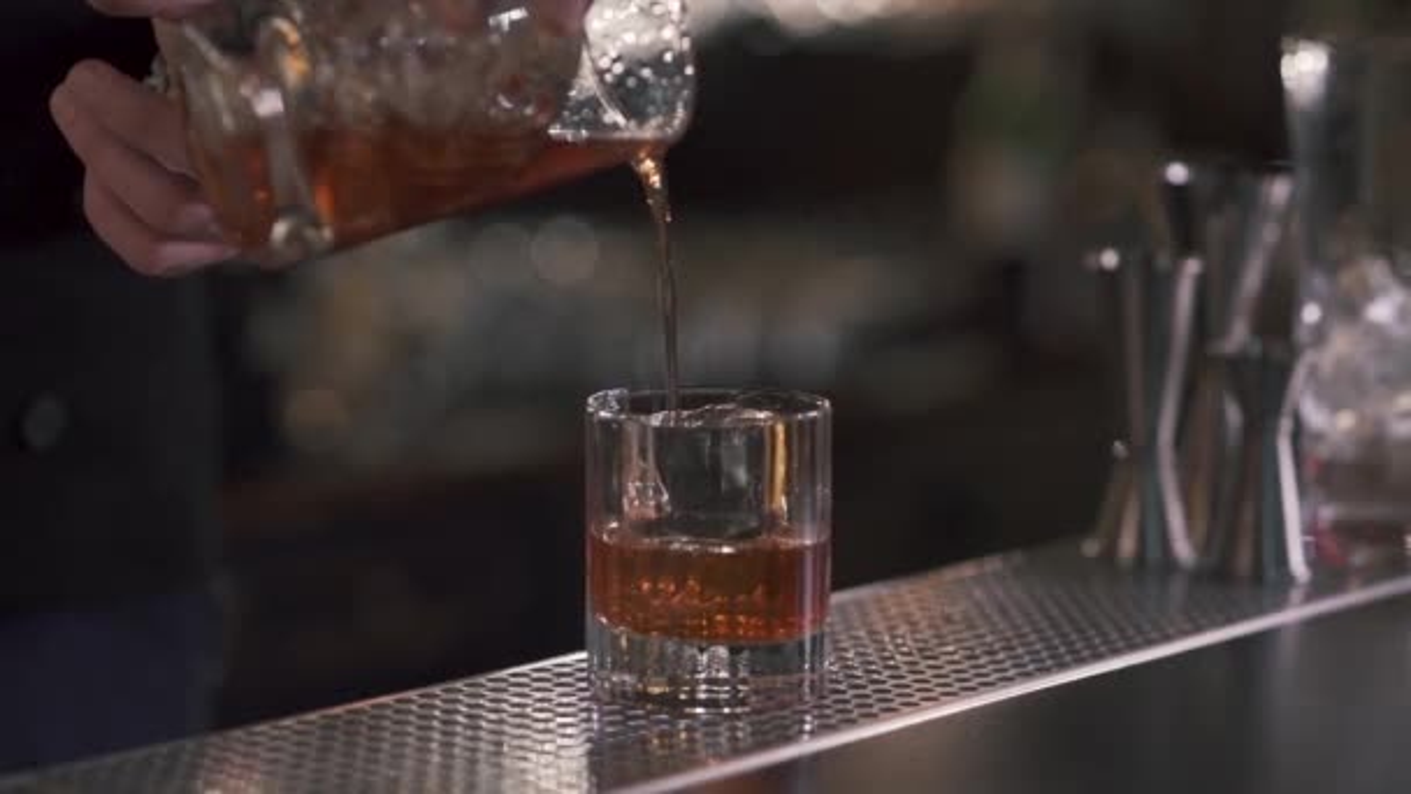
Give the 3D distance separating the amber liquid in glass @ (708, 586) and the glass rim @ (704, 398).
Answer:
8 cm.
Give the 3D distance separating the metal jigger @ (1224, 326) and the glass base @ (702, 669).
Answer:
32 cm.
Give the 3D distance separating the spot at pixel (1, 472) and the spot at pixel (421, 175).
Answer:
50 cm.
Give the 3D distance separating the spot at pixel (1286, 412) and the spot at pixel (295, 210).
Answer:
45 cm.
the glass base @ (702, 669) vs the metal jigger @ (1224, 326), which is further away
Answer:
The metal jigger.
For this image, determine the depth of the spot at pixel (295, 210).
Answer:
113 cm.
